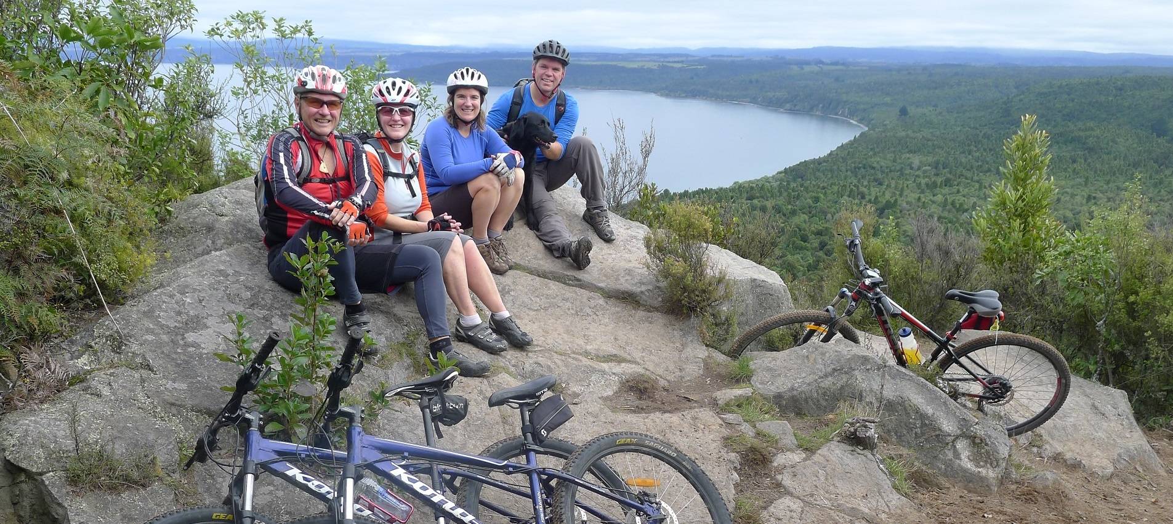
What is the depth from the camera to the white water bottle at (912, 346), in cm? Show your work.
Edge pixels: (904, 326), (916, 366)
Real span across the line of sight ≈ 30.5 cm
Span in pixels = √((916 − 904)² + (366 − 326)²) = 42 px
Focal length ≈ 780 px
Depth = focal length × real span ÷ span in pixels = 780 × 30.5 ÷ 42 = 566.4 cm
